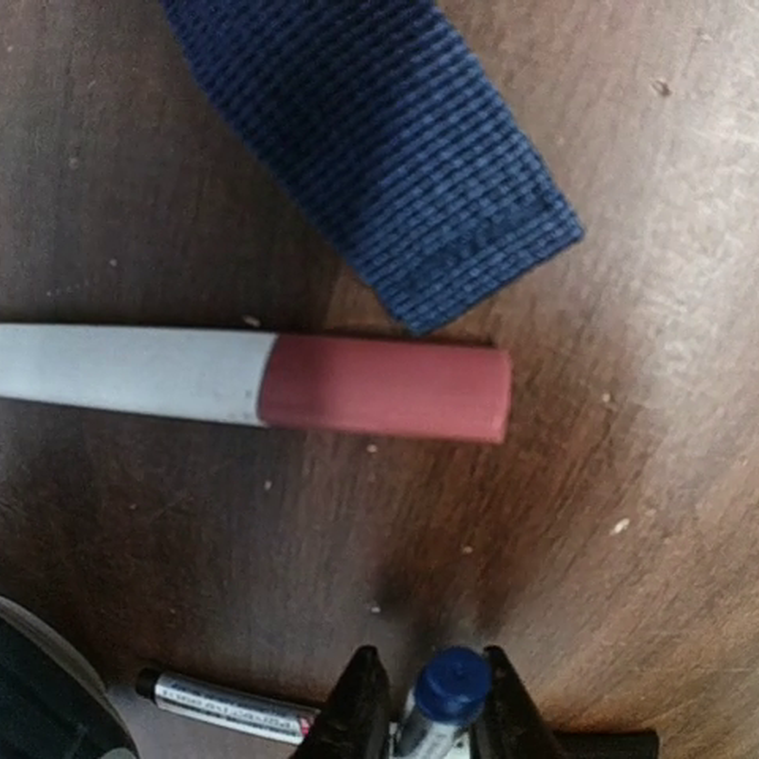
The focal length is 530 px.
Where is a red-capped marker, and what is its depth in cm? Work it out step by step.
Location: (380, 394)
Edges: (203, 421), (210, 329)
Span in pixels = √((210 - 203)² + (421 - 329)²) = 92 px
Actual span ≈ 1.2 cm
Depth = focal length · actual span / span in pixels = 530 · 1.2 / 92 = 6.9 cm
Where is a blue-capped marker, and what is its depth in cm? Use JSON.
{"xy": [453, 688], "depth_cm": 6.7}
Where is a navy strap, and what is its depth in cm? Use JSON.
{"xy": [380, 143], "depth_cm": 5.1}
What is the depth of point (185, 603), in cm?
10.6
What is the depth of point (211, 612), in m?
0.106
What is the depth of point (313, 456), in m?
0.081
